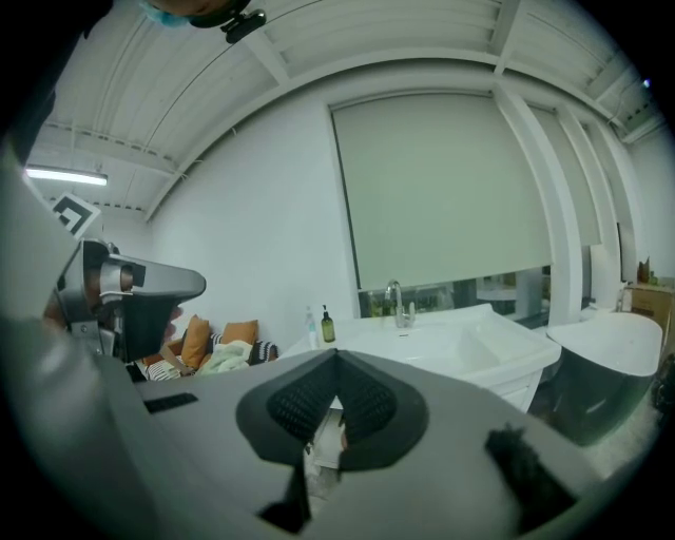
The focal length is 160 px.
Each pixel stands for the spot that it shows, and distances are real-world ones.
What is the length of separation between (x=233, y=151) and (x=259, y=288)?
1380 millimetres

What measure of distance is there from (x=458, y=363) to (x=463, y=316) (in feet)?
0.869

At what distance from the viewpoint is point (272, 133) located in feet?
3.341

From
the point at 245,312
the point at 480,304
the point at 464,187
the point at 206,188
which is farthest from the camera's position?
the point at 206,188

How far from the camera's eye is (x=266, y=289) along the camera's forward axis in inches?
41.46

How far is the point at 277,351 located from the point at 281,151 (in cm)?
150.7

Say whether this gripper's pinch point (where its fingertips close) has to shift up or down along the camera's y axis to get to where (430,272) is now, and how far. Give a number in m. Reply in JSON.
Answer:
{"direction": "up", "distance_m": 0.048}

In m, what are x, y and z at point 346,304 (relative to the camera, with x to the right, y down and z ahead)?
(0.030, 0.186, 0.897)

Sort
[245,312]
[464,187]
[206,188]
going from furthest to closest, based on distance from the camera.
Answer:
[206,188]
[245,312]
[464,187]

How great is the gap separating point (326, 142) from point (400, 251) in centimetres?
88.1

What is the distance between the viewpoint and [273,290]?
103.4cm

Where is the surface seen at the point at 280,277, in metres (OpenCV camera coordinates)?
(-0.407, 0.041, 1.016)

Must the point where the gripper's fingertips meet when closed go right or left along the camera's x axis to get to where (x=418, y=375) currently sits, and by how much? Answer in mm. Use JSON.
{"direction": "right", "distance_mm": 46}

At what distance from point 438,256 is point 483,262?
32.0cm

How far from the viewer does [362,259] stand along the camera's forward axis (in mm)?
1035

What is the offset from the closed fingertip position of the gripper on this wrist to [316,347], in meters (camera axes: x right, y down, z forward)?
(-0.099, 0.279, 0.547)

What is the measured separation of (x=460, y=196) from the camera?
0.839 m

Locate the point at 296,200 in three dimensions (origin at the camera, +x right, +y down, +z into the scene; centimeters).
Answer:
(-28.8, -46.1, 96.3)

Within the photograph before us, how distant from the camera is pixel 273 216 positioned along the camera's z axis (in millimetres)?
1016

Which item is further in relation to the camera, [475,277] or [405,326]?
[475,277]

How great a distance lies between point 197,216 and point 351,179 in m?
1.644

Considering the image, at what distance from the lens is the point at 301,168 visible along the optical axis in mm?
950

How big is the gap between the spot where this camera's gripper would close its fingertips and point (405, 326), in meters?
0.755

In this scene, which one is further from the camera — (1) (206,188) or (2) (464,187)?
(1) (206,188)

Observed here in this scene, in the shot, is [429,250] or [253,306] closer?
[429,250]

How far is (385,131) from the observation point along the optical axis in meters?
0.943

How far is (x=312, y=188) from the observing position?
93.0 cm
